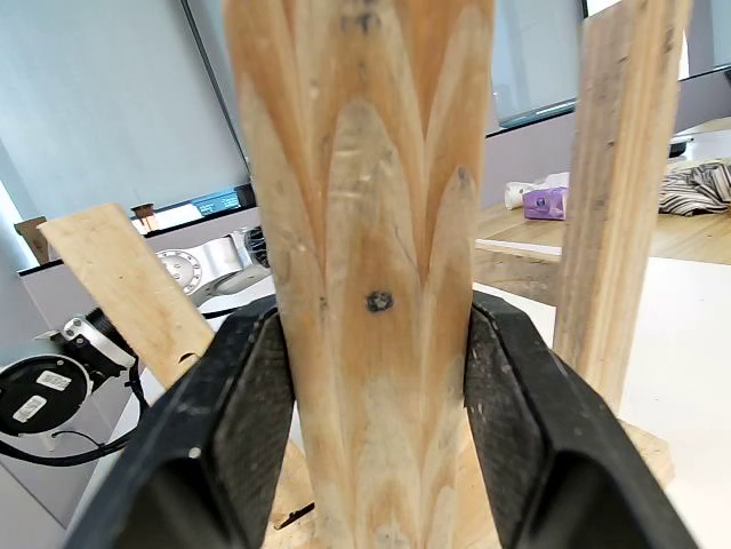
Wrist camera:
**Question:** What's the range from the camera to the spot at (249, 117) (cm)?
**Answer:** 6.1 cm

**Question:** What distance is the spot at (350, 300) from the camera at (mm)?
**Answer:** 69 mm

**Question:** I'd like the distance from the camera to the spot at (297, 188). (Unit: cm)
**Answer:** 6.3 cm

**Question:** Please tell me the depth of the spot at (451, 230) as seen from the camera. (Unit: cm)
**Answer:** 6.8 cm

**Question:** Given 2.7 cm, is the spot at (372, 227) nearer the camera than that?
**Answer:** no

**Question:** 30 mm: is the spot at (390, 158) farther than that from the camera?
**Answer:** yes

